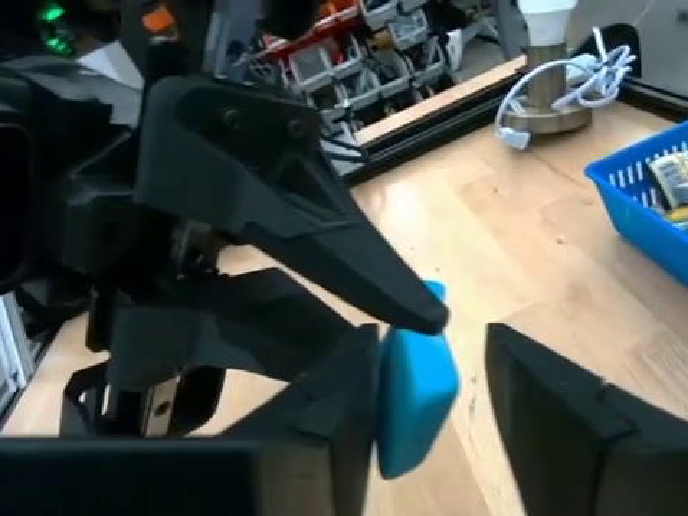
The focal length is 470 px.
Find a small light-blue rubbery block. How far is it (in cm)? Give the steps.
Position in the image: (413, 389)
Opposite edges: (413, 469), (421, 335)
Span in the image = sqrt((421 - 413)^2 + (469 - 335)^2) = 134 px
Actual span: about 2.6 cm
Depth = focal length * actual span / span in the image = 470 * 2.6 / 134 = 9.1 cm
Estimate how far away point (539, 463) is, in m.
0.08
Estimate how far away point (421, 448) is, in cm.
8.7
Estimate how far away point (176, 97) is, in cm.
9.9
